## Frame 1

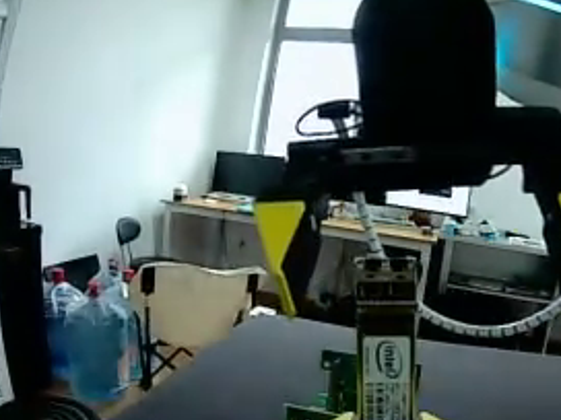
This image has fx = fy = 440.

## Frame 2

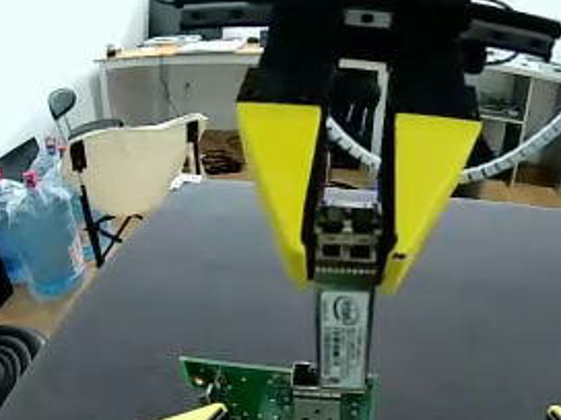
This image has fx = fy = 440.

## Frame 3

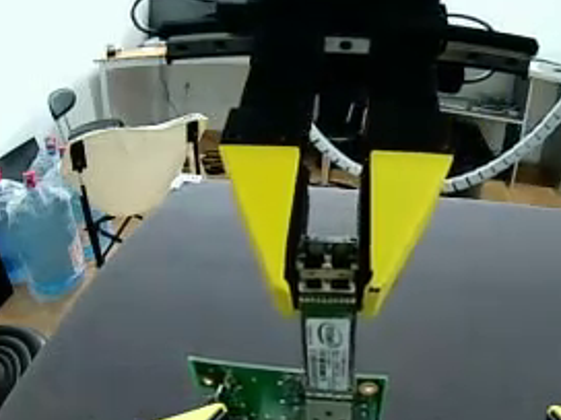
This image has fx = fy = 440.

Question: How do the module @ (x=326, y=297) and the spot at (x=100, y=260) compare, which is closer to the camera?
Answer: the module @ (x=326, y=297)

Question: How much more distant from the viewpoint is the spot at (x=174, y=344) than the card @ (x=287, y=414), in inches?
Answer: 8.1 inches

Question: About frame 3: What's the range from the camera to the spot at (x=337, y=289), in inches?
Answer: 4.6 inches

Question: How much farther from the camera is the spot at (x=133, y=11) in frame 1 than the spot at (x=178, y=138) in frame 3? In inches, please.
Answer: 40.7 inches

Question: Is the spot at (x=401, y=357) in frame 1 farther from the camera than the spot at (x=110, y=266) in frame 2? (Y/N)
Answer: N

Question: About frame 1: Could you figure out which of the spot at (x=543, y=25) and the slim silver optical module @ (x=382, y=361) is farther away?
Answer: the spot at (x=543, y=25)

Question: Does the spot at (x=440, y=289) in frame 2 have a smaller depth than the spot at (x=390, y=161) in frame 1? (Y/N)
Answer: N

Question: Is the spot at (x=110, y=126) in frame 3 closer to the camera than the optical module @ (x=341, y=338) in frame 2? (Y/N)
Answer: N

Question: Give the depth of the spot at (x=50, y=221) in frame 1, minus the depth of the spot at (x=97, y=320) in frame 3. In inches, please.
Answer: 69.5 inches

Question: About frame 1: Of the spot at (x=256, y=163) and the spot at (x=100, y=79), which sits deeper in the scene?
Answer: the spot at (x=256, y=163)

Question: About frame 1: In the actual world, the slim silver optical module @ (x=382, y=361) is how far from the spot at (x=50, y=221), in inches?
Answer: 95.4 inches

